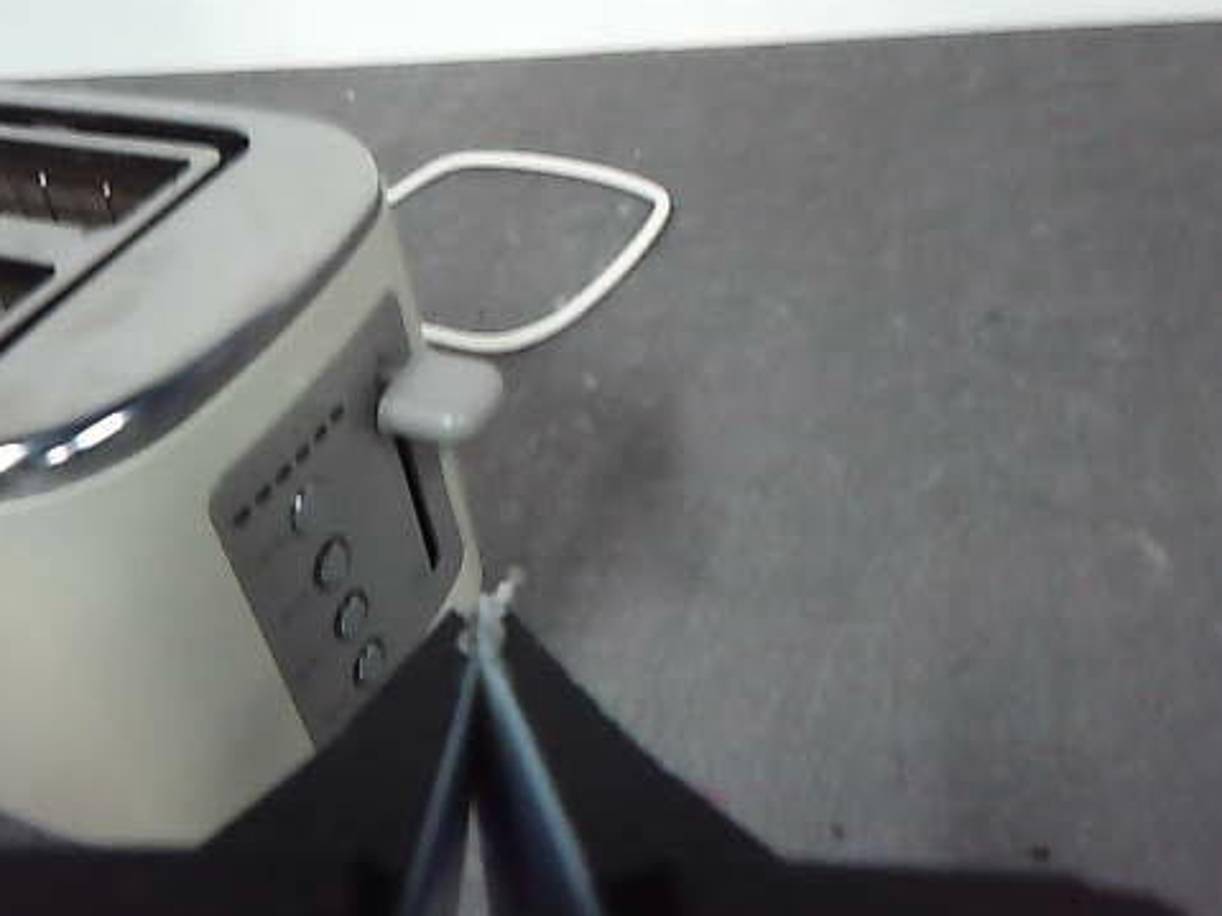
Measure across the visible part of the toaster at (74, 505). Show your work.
Real size ≈ 21.4 cm
Edges: (63, 832), (89, 95)
Size in pixels = √((89 − 63)² + (832 − 95)²) = 737 px
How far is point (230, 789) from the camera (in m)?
0.298
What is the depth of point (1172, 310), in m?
0.470
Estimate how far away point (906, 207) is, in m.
0.556
